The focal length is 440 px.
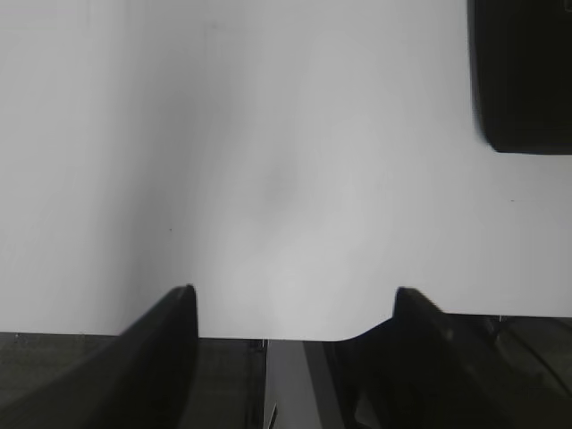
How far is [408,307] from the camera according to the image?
0.339 ft

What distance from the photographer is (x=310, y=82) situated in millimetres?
303

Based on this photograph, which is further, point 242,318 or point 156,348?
point 242,318

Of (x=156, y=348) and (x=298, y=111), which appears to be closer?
(x=156, y=348)

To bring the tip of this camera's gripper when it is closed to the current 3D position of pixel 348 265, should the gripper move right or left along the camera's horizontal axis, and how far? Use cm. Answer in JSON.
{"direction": "right", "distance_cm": 4.0}

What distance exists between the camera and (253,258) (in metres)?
0.316

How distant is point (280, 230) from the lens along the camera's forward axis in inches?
12.36

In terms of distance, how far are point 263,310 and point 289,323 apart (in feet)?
0.069

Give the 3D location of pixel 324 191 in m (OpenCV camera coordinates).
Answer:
(0.026, -0.007, 0.311)

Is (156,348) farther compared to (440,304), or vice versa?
(440,304)

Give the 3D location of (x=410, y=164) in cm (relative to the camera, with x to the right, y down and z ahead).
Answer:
(8.5, -2.7, 30.8)

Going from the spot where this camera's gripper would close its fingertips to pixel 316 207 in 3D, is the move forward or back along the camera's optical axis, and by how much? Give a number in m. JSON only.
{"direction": "forward", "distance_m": 0.192}

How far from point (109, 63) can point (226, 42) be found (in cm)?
8.2

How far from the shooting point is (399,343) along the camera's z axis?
11.1 centimetres

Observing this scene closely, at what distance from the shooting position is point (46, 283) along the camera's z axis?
0.319 m

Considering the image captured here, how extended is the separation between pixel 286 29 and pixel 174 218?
0.153 m

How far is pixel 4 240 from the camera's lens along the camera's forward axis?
12.47 inches

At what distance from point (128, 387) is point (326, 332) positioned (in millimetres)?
259

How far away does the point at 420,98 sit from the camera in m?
0.303

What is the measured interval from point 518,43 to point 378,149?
4.28 inches

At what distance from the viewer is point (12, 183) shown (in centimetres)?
31.2

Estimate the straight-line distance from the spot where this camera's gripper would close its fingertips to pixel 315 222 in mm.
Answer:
194

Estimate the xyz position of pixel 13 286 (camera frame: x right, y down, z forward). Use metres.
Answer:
(-0.199, 0.061, 0.320)

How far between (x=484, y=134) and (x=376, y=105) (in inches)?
3.03

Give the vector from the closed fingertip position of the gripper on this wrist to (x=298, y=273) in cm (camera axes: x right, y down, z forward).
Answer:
(0.5, 2.0, 19.6)
